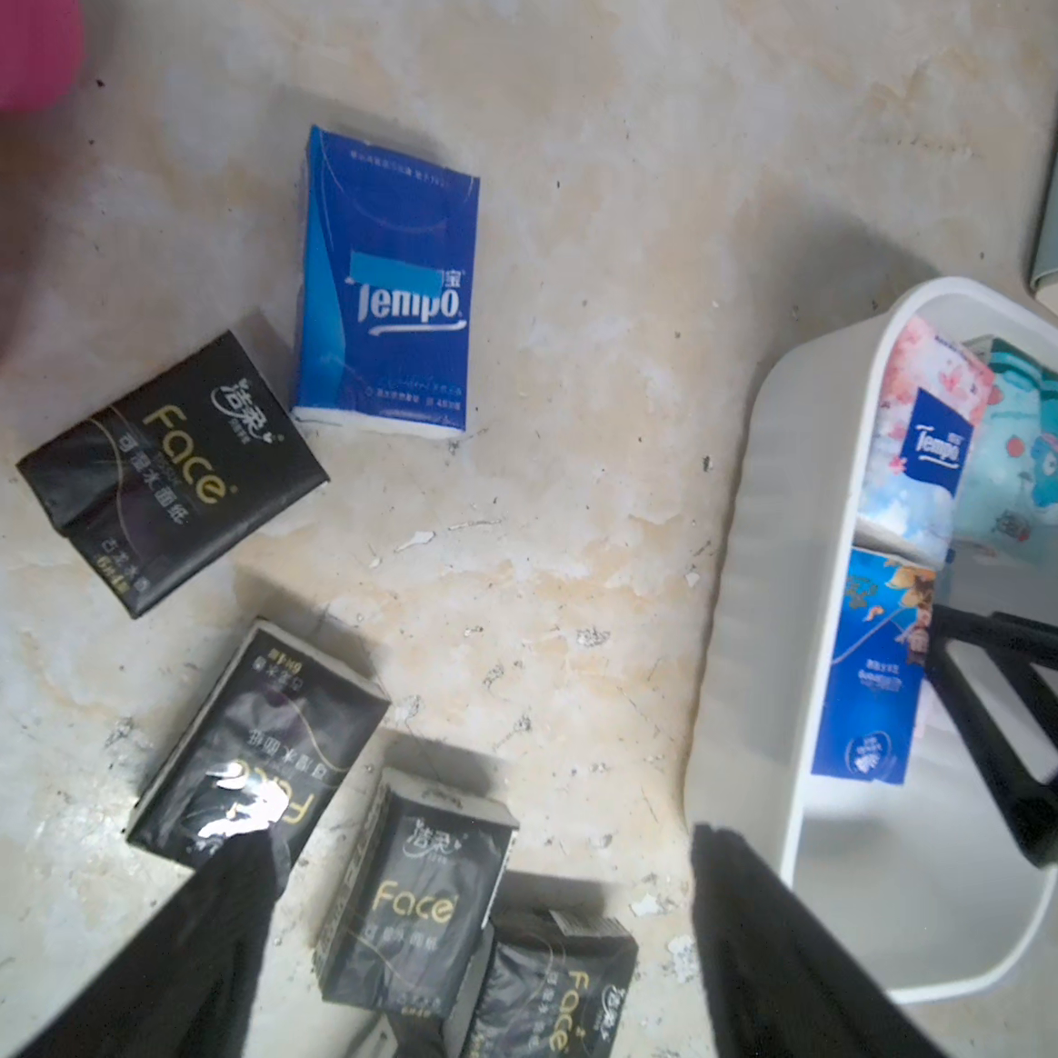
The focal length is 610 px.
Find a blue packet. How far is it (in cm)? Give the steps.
Location: (391, 223)
Edge pixels: (304, 277), (472, 287)
Size in pixels = sqrt((472 - 304)^2 + (287 - 277)^2) = 168 px
Real size ≈ 4.8 cm
Depth = focal length * real size / size in pixels = 610 * 4.8 / 168 = 17.4 cm
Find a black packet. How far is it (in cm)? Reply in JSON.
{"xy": [185, 464], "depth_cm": 16.1}
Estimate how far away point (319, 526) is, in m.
0.198
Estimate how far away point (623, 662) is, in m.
0.245
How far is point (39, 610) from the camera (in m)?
0.170
